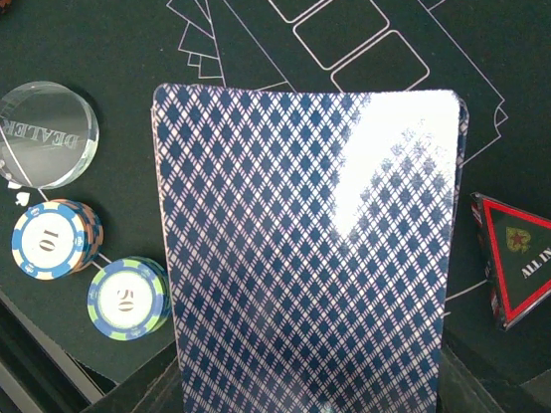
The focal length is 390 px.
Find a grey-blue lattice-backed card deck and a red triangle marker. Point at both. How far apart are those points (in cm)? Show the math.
Grey-blue lattice-backed card deck: at (306, 204), depth ≈ 7.3 cm
Red triangle marker: at (534, 254), depth ≈ 18.8 cm
Gap in the image plane ≈ 11.4 cm
Depth gap = 18.8 − 7.3 = 11.5 cm
Distance = √(gap in the image plane² + depth gap²) = √(11.4² + 11.5²) = 16.2 cm
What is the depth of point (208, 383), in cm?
7.7
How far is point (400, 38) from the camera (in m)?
0.21
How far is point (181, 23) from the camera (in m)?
0.22
